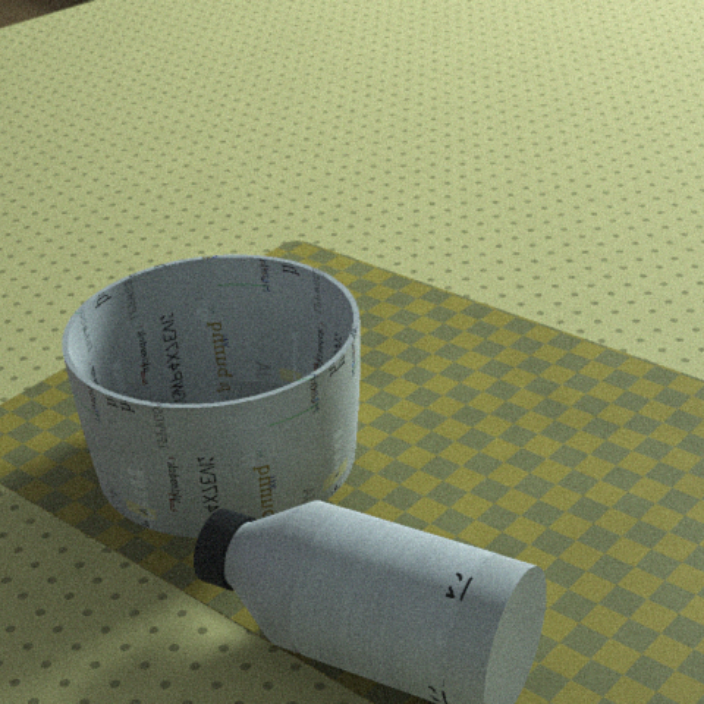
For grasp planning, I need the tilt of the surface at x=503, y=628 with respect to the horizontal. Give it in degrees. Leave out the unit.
88
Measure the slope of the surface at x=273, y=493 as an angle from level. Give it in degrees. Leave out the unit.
84
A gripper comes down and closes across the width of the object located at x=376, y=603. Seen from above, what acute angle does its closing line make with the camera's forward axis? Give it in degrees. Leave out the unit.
28
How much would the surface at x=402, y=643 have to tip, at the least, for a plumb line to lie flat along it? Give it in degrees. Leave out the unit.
21
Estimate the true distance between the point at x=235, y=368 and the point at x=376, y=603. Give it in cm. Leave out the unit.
23
